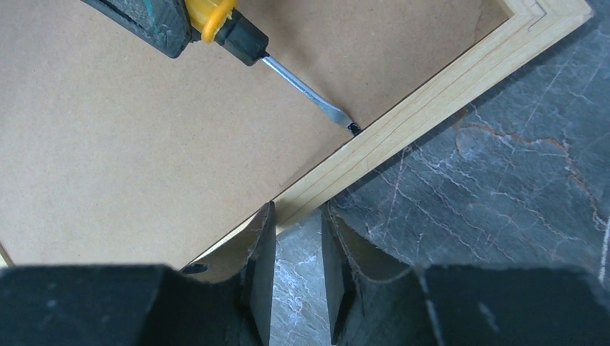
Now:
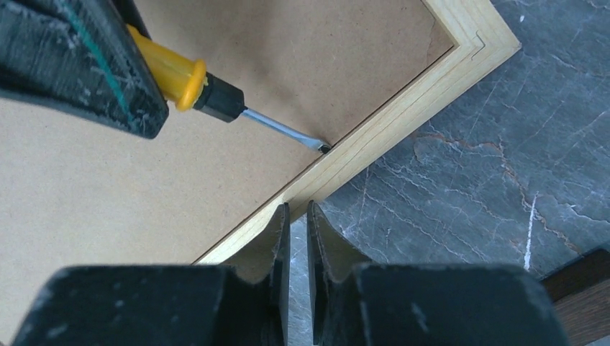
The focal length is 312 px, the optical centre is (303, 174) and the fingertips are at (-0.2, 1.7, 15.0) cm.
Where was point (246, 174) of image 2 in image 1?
[273, 154]
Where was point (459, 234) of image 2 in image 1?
[506, 250]
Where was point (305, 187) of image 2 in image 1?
[330, 171]
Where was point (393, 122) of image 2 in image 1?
[431, 102]
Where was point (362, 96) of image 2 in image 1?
[399, 75]
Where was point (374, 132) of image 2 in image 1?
[409, 112]
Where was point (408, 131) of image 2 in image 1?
[447, 113]
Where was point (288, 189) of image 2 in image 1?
[312, 172]
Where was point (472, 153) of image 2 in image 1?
[528, 151]
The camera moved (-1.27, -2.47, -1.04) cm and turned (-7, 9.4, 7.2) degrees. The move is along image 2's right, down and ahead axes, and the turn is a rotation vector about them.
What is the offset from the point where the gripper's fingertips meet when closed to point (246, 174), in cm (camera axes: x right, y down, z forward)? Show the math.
Match in image 1: (273, 154)
Lens distortion: small
Without the rotation = (273, 154) rotated by (7, -9.4, -7.2) degrees = (214, 121)
Shift in y = 121 - 174 = -53 px
Pixels from centre = 121 - 174 = -53 px
Depth = (focal length · move down - pixels from centre · move ahead) / shift = (312 · (-2.47) - (-53) · (-1.04)) / (-53) = (-770.64 - 55.12) / (-53) = -825.76 / (-53) = 15.6 cm
Right of the camera = (x - centre x) · depth / focal length = (246 - 303) · 15.6 / 312 = -2.8 cm
Down from the camera = (y - centre y) · depth / focal length = (174 - 174) · 15.6 / 312 = 0.0 cm
From the fingertips = (right, down, depth) - fingertips = (-2.8, 0.0, 15.6) - (-0.2, 1.7, 15.0) = (-2.6, -1.7, 0.6) cm
If I closed now, would that point be between the fingertips? no
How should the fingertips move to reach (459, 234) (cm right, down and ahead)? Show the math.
Match in image 1: (506, 250)
Lens distortion: small
Without the rotation = (506, 250) rotated by (7, -9.4, -7.2) degrees = (442, 186)
Shift in y = 186 - 234 = -48 px
Pixels from centre = 186 - 174 = 12 px
Depth = (focal length · move down - pixels from centre · move ahead) / shift = (312 · (-2.47) - 12 · (-1.04)) / (-48) = (-770.64 - (-12.48)) / (-48) = -758.16 / (-48) = 15.8 cm
Right of the camera = (x - centre x) · depth / focal length = (459 - 303) · 15.8 / 312 = 7.9 cm
Down from the camera = (y - centre y) · depth / focal length = (234 - 174) · 15.8 / 312 = 3.0 cm
From the fingertips = (right, down, depth) - fingertips = (7.9, 3.0, 15.8) - (-0.2, 1.7, 15.0) = (8.1, 1.3, 0.8) cm
If I closed now, would that point be between the fingertips? no
